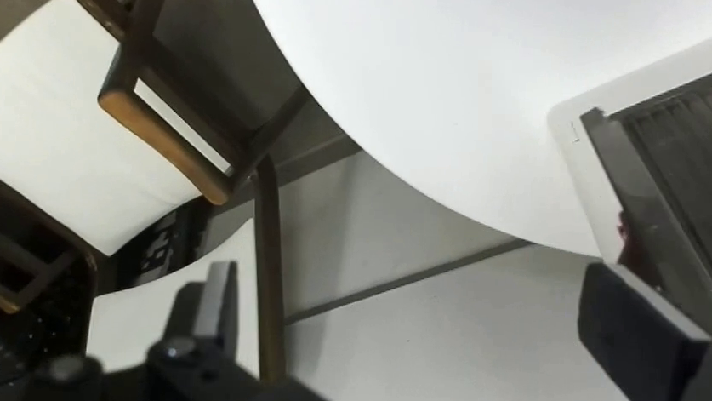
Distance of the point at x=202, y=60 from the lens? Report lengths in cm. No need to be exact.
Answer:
154 centimetres.
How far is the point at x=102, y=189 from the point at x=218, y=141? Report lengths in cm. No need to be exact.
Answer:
39 centimetres.
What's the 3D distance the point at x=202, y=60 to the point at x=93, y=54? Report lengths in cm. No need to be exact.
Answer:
50 centimetres.
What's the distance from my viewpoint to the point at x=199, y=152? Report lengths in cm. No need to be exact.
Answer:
90 centimetres.
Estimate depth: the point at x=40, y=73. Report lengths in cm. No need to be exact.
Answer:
108 centimetres.
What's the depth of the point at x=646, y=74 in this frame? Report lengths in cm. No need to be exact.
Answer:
58 centimetres.
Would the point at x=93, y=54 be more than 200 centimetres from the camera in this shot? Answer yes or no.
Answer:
No.
